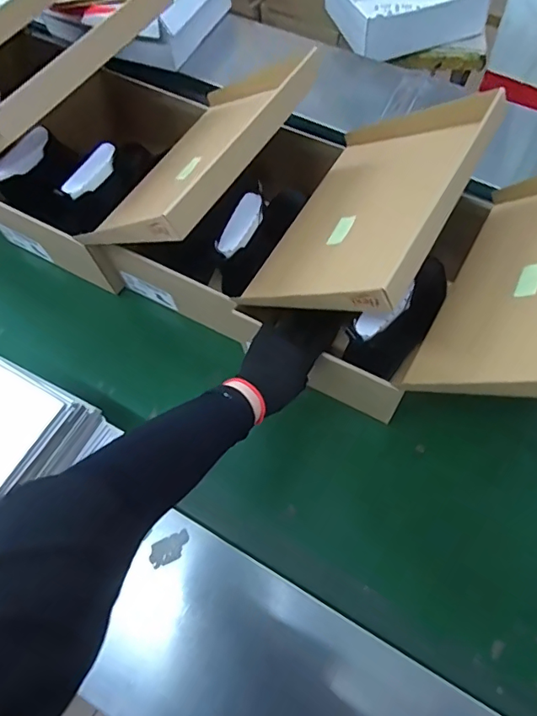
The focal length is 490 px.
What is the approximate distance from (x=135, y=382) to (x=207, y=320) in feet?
0.550

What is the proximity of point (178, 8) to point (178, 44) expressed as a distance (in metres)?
0.060

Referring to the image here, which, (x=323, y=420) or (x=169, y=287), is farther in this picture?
(x=169, y=287)

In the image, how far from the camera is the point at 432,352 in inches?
23.31

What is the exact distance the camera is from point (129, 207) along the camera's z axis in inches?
30.35

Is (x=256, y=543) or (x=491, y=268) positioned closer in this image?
(x=491, y=268)

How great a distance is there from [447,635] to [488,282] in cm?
45.8

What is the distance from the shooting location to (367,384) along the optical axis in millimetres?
716

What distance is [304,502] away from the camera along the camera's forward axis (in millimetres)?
709

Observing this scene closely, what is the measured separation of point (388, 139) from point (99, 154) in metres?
0.440

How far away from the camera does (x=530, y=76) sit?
150.9 cm

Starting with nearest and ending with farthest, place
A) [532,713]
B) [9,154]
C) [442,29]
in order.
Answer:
[532,713] → [9,154] → [442,29]

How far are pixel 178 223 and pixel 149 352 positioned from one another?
13.93 inches

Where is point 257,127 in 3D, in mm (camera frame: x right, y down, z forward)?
(-12, -280, 612)

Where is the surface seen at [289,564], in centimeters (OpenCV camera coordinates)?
(3.1, 29.6, 67.9)

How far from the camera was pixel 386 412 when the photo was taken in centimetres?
71.5

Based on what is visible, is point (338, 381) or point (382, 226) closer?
point (382, 226)

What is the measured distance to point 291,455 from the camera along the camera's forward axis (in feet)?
2.359

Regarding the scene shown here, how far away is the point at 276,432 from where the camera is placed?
71.9 centimetres

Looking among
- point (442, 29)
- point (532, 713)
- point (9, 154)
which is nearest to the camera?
point (532, 713)

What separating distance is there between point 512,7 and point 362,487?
1.547 m

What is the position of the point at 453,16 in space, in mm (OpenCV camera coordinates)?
(451, -827, 1199)

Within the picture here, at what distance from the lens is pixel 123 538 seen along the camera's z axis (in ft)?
1.193
